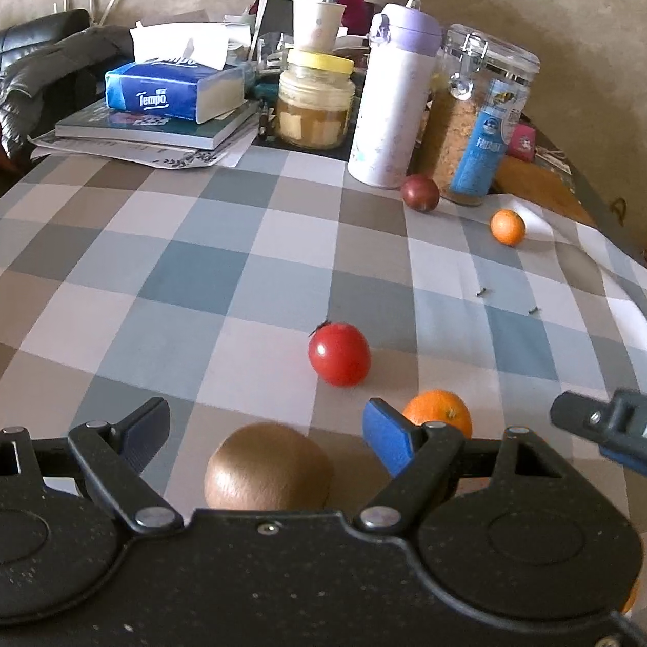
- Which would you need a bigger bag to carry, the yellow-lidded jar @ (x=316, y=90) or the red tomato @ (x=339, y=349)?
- the yellow-lidded jar
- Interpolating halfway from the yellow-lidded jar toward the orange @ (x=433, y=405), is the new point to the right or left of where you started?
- right
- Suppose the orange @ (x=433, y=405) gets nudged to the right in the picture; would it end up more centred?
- no
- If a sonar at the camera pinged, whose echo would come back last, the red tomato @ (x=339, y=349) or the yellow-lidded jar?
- the yellow-lidded jar
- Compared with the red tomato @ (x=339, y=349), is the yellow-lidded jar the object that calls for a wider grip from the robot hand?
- yes
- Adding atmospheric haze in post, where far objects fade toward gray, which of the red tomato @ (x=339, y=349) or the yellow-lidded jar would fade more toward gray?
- the yellow-lidded jar
